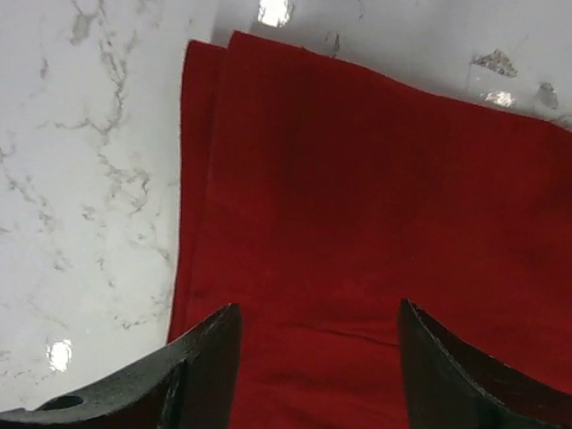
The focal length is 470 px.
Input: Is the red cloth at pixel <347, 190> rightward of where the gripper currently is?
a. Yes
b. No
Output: a
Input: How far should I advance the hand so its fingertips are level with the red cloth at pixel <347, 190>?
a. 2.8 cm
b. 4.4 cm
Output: b
